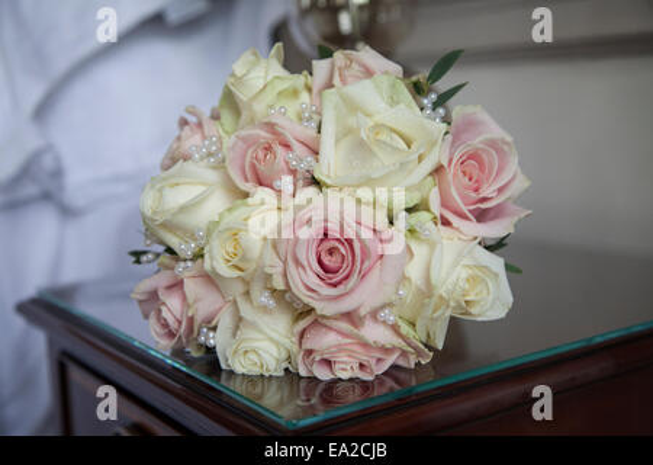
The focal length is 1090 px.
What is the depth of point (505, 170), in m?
0.650
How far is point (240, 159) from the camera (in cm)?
65.2
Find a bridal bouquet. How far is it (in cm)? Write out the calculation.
Location: (328, 218)
Edges: (137, 262), (517, 169)
Apparent size = √((517 - 137)² + (262 - 169)²) = 391 px
Actual size ≈ 22.5 cm
Distance from the camera = focal length × actual size / apparent size = 1090 × 22.5 / 391 = 62.7 cm
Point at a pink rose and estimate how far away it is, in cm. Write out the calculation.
Location: (353, 348)
Edges: (298, 343), (430, 353)
Apparent size = √((430 - 298)² + (353 - 343)²) = 132 px
Actual size ≈ 7.5 cm
Distance from the camera = focal length × actual size / apparent size = 1090 × 7.5 / 132 = 61.9 cm
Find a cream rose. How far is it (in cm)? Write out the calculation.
Location: (376, 135)
Edges: (322, 127), (438, 147)
Apparent size = √((438 - 322)² + (147 - 127)²) = 118 px
Actual size ≈ 6.7 cm
Distance from the camera = focal length × actual size / apparent size = 1090 × 6.7 / 118 = 61.9 cm
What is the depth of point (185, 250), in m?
0.660
